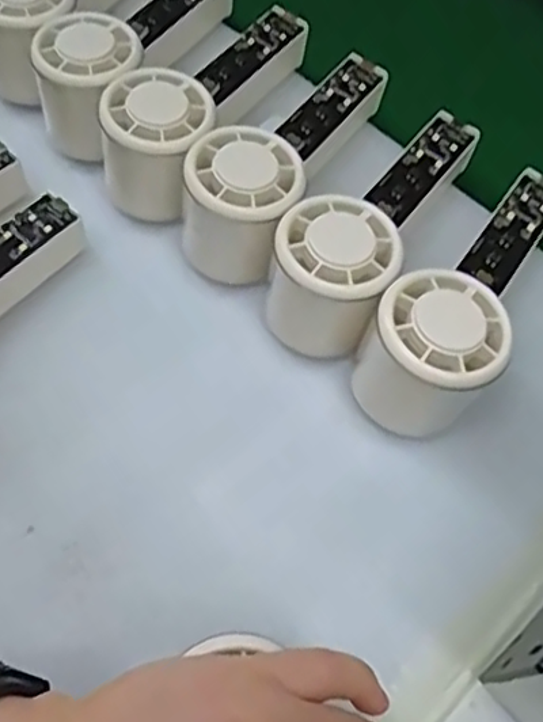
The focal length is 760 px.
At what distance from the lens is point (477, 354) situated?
1.023 feet

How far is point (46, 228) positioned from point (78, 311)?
4.4 cm

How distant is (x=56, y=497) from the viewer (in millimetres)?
337

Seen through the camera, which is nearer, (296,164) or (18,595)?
(18,595)

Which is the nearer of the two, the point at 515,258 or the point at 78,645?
the point at 78,645

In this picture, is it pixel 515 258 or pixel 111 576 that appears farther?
pixel 515 258

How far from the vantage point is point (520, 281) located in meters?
0.399

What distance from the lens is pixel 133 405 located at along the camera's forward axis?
355 mm

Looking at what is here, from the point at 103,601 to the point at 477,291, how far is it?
0.208 m

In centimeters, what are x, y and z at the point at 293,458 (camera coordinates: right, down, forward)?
(1.0, 4.4, 34.7)

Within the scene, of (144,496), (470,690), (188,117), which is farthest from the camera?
(188,117)

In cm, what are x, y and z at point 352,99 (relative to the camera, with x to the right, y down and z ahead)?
(4.4, -14.2, 41.4)

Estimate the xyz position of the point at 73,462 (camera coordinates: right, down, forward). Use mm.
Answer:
(-90, 46, 343)

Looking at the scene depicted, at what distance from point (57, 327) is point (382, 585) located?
0.657 ft

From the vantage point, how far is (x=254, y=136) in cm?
36.7

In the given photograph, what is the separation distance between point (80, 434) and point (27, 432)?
0.085 feet

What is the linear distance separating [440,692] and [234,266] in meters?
0.213

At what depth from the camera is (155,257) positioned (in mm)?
400

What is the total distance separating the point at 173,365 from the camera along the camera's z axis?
0.363 meters

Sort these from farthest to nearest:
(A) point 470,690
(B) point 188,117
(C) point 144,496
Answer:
(B) point 188,117
(C) point 144,496
(A) point 470,690

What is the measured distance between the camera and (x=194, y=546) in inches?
12.96

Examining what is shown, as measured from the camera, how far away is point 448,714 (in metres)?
0.299

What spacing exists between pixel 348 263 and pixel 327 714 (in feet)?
0.588
